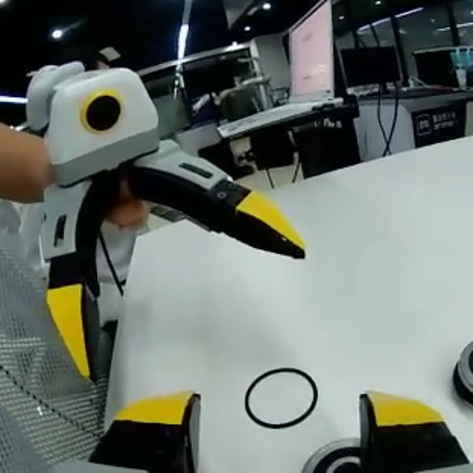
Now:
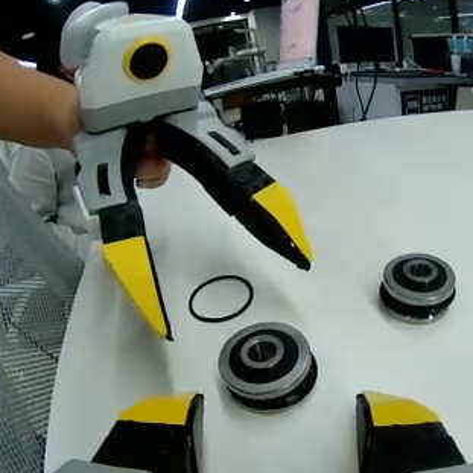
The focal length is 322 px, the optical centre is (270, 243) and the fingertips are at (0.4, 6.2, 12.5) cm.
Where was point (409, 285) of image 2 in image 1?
out of view
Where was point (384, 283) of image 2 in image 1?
[458, 371]
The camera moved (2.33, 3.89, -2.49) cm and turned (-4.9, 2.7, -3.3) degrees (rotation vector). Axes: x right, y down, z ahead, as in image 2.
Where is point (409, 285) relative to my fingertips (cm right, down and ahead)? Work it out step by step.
In image 1: out of view, so can't triangulate
Depth by eye ≈ 15.7 cm
Right of the camera ≈ 7.3 cm
Down from the camera ≈ 2.2 cm
From the fingertips = (right, down, depth) - fingertips = (7.3, 2.2, 15.7) - (0.4, 6.2, 12.5) = (6.9, -4.0, 3.2) cm
Between the fingers? no
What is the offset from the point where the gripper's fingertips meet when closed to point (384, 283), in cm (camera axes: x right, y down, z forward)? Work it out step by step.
In image 1: (458, 371)
Lens distortion: too large to triangulate
Depth by eye ≈ 16.6 cm
Right of the camera ≈ 6.2 cm
Down from the camera ≈ 2.2 cm
From the fingertips = (right, down, depth) - fingertips = (6.2, 2.2, 16.6) - (0.4, 6.2, 12.5) = (5.8, -4.0, 4.1) cm
Between the fingers? no
